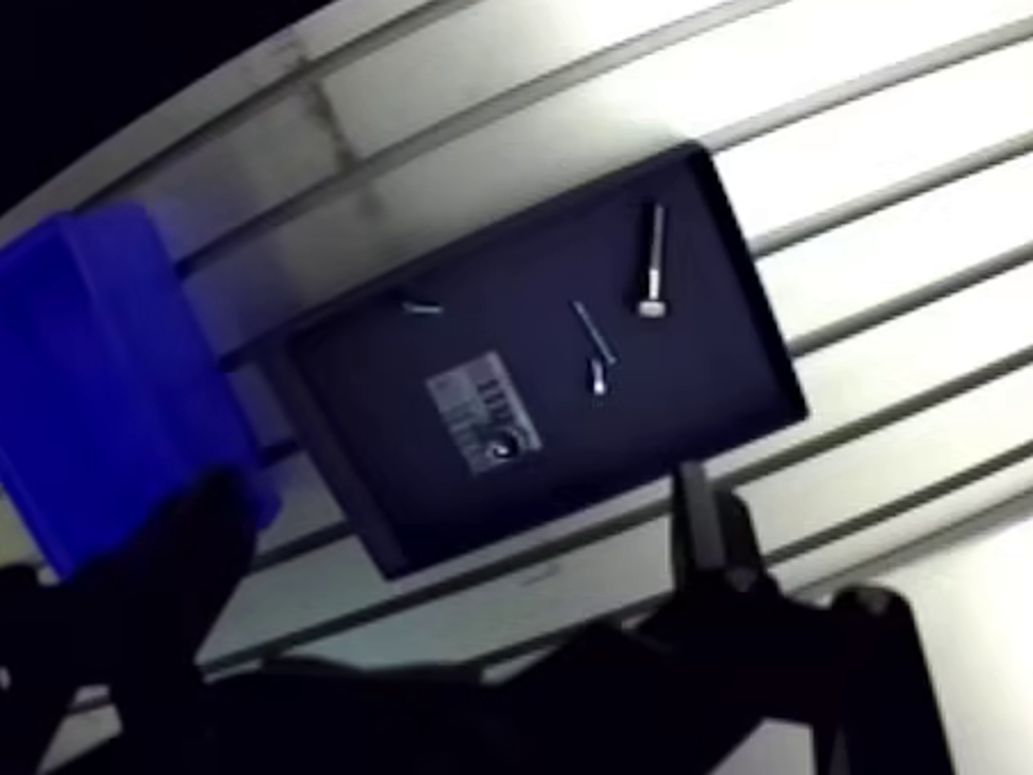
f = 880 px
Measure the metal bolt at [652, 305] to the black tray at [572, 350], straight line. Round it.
4 cm
